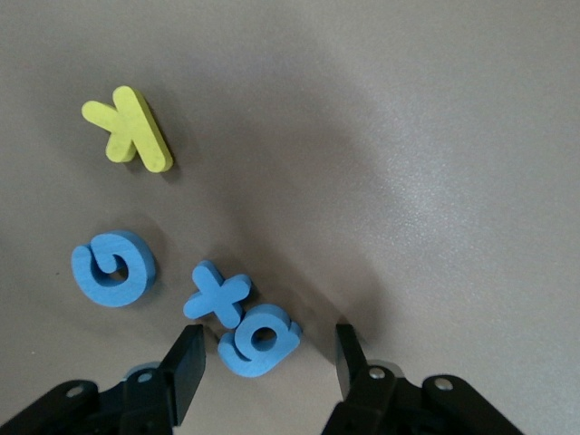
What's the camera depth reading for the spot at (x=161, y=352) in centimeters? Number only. 15.6
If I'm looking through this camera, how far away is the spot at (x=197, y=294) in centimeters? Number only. 14.5
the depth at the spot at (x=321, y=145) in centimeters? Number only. 13.6
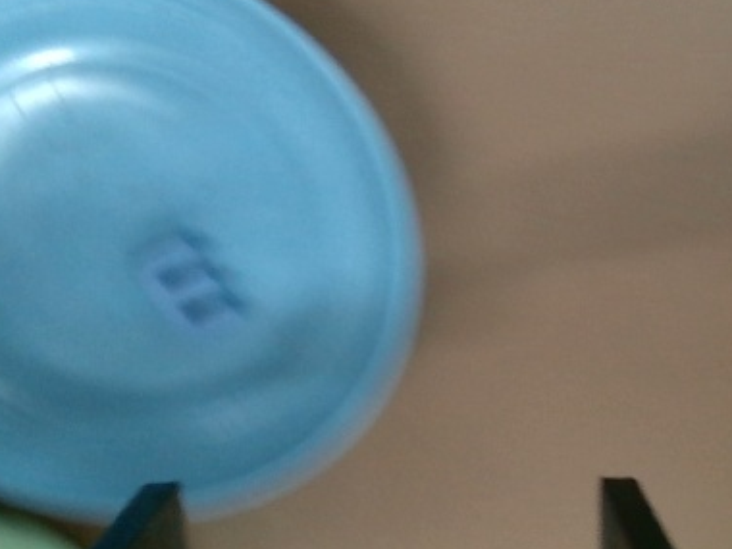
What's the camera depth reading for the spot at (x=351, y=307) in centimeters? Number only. 26.3
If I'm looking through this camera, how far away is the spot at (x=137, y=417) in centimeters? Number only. 29.1
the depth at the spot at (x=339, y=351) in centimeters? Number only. 26.9
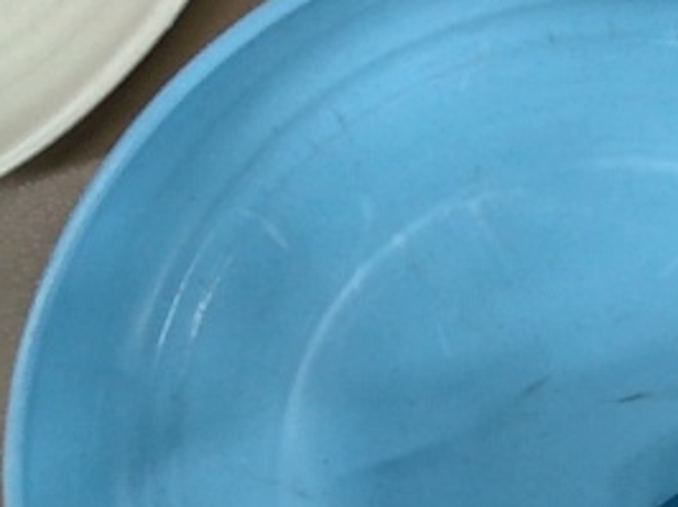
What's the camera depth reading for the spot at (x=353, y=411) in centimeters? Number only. 17.7
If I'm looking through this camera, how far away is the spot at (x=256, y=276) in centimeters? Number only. 17.2
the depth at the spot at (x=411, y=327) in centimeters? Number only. 17.2
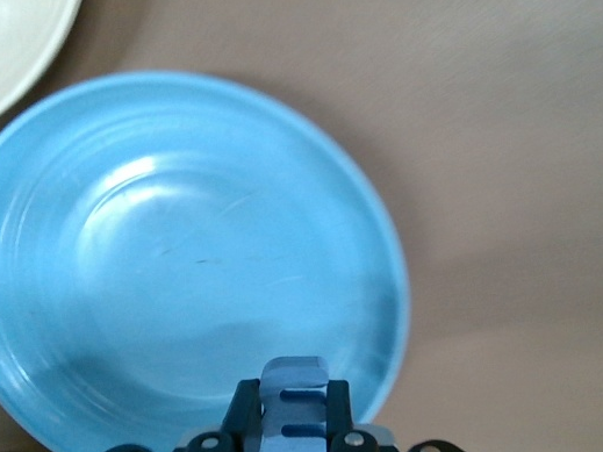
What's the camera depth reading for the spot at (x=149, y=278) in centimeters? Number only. 21.8
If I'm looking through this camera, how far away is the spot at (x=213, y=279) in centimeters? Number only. 21.5
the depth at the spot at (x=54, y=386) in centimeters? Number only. 22.4
